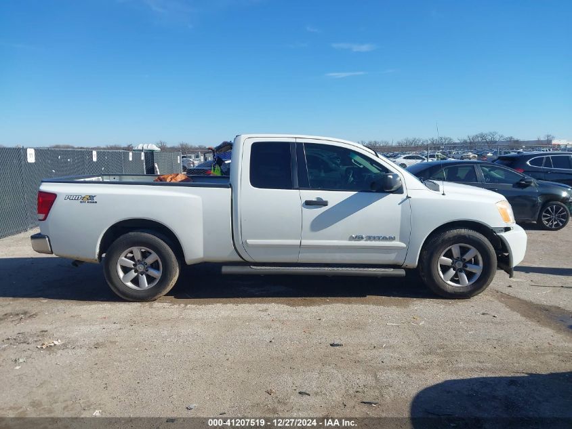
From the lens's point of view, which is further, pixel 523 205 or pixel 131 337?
pixel 523 205

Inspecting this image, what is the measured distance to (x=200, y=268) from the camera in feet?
22.8

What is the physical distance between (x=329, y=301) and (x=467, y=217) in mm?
1934

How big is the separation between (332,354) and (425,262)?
1933mm

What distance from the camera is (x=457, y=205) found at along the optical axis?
5.36 metres

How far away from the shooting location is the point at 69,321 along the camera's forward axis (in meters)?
4.85

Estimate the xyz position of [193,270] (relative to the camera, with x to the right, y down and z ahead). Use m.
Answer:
(-1.41, 0.85, 6.89)

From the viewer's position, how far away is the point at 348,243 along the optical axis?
207 inches

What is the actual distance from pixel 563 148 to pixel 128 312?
140ft

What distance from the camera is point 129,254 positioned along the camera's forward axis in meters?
5.35

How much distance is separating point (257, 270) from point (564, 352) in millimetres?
3189

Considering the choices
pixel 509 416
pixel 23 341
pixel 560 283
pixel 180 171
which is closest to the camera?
pixel 509 416

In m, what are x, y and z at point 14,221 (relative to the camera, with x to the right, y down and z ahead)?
(-5.90, 0.16, 9.82)

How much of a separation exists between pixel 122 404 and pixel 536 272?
6164 mm

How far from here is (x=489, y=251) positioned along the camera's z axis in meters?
5.35

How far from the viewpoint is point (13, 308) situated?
5252 mm

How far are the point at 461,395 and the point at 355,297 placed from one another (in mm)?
2258

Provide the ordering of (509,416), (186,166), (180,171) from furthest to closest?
(186,166) > (180,171) > (509,416)

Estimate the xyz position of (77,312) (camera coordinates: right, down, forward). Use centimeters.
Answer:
(-237, 111, 513)

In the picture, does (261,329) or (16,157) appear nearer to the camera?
(261,329)

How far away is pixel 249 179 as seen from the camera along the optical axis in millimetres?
5289

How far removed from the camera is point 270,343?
14.2ft
